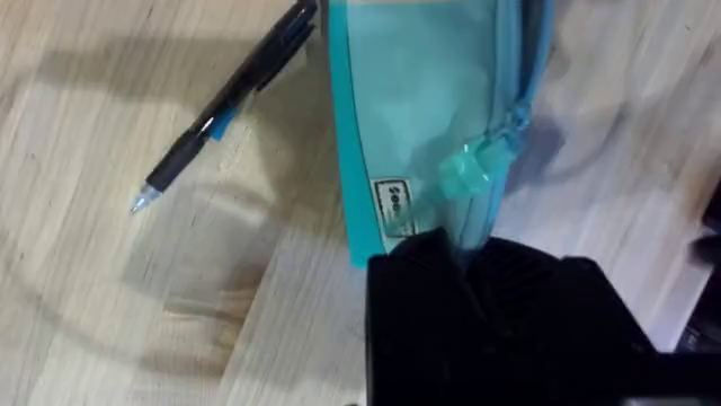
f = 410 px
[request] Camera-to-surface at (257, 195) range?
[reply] 23.4 centimeters
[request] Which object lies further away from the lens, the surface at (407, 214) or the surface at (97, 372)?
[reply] the surface at (97, 372)
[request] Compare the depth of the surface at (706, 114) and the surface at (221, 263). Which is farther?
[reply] the surface at (706, 114)
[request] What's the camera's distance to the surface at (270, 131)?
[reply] 22.9 centimeters
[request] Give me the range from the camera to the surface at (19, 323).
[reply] 21.2 centimeters
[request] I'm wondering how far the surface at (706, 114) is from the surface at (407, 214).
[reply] 28.9 centimeters
